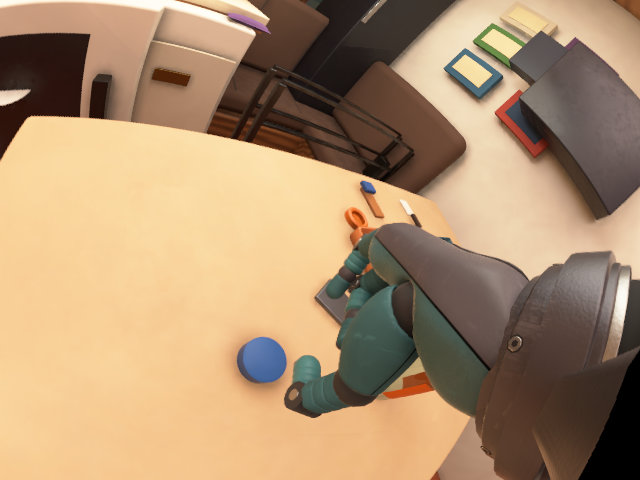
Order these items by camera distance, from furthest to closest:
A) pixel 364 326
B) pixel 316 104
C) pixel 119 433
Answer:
pixel 316 104 → pixel 119 433 → pixel 364 326

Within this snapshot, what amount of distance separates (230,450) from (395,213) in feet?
2.089

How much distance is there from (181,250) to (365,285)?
8.21 inches

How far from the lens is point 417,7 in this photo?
0.951 m

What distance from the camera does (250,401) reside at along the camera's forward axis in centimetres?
20.4

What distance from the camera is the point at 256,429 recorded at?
7.42 inches

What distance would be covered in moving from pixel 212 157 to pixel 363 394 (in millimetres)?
385

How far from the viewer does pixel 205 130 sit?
79.7cm

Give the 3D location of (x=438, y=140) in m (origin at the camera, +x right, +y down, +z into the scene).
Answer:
(0.577, -0.484, 1.043)

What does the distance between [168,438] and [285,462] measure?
11.9cm

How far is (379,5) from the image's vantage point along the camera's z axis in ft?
3.026

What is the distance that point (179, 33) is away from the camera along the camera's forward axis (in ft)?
1.465

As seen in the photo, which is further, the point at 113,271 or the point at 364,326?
the point at 113,271

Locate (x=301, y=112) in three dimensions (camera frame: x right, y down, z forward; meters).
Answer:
(-0.111, -0.767, 1.350)

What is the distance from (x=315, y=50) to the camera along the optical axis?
1283mm

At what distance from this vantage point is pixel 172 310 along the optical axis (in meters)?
0.209

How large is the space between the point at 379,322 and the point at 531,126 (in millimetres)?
1275

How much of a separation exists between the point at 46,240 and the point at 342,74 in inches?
65.06

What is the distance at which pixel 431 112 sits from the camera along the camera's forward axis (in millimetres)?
1062

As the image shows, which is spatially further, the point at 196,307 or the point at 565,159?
the point at 565,159

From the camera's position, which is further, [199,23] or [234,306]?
[199,23]

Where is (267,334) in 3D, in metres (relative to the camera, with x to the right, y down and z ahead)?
(-0.059, 0.106, 0.260)

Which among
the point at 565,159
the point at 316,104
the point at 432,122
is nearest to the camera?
the point at 565,159
